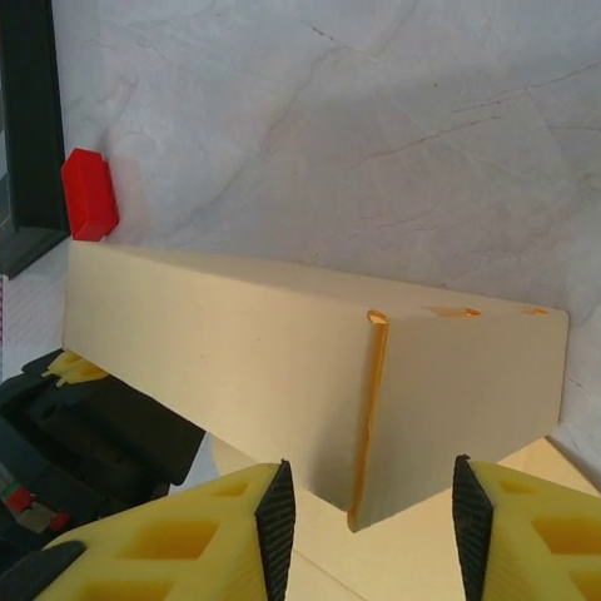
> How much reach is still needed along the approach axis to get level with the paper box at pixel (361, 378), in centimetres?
0.8
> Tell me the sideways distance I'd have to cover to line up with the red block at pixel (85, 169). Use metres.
0.215 to the left
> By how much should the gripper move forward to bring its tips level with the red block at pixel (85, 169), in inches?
12.1
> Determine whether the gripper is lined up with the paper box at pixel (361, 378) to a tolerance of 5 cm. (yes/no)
yes
